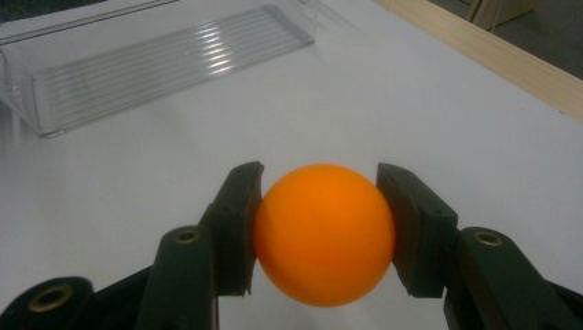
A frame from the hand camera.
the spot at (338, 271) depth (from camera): 0.073 metres.
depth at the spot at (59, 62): 0.276 metres.
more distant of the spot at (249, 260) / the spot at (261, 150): The spot at (261, 150).
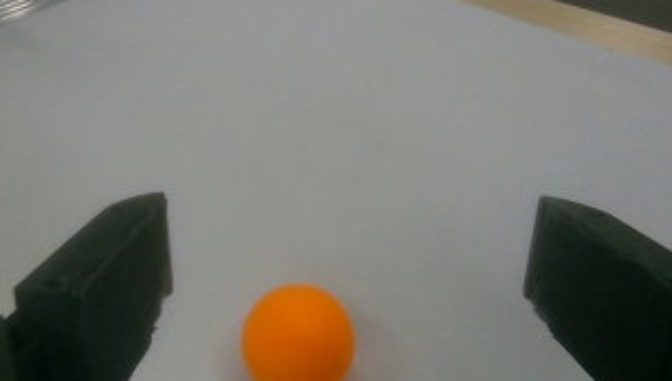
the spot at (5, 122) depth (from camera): 0.283 metres.
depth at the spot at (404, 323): 0.201 metres.
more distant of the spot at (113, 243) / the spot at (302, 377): The spot at (302, 377).
